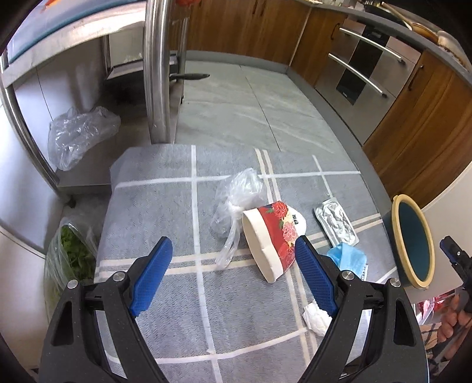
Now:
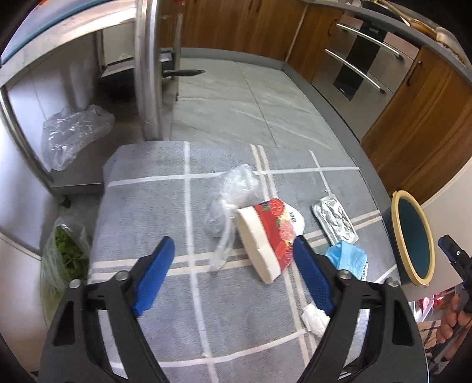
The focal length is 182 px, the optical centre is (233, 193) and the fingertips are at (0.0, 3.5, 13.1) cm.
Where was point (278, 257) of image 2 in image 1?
[280, 257]
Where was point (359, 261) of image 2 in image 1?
[359, 262]
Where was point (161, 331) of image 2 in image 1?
[167, 327]
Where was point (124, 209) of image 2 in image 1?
[132, 210]
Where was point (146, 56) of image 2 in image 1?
[155, 60]
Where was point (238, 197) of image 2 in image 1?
[243, 200]
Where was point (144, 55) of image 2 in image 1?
[153, 59]
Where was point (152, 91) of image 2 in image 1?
[160, 95]
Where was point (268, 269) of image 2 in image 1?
[271, 269]
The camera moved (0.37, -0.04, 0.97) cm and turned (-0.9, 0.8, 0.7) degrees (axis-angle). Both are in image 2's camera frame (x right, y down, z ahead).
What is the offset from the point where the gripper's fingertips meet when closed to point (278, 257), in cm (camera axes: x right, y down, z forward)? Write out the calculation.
Match in image 1: (280, 257)
Lens distortion: small
Without the rotation = (280, 257) rotated by (0.9, -0.8, -0.7) degrees = (278, 253)
Parallax in y = 253 - 257 = -4 px, too small to triangulate
Estimated depth: about 19.2 cm
Right of the camera: about 5.0 cm
Down from the camera: about 7.2 cm
From the fingertips = (right, down, depth) - fingertips = (5.0, 7.2, 19.2) - (0.0, 3.5, 13.1) = (5.0, 3.7, 6.1) cm
Between the fingers? no
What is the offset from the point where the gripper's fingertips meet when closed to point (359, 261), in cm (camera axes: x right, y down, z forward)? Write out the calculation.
Match in image 1: (359, 262)
Lens distortion: too large to triangulate
Estimated depth: about 19.5 cm
Right of the camera: about 17.5 cm
Down from the camera: about 9.6 cm
From the fingertips = (right, down, depth) - fingertips = (17.5, 9.6, 19.5) - (0.0, 3.5, 13.1) = (17.5, 6.1, 6.4) cm
Between the fingers? no
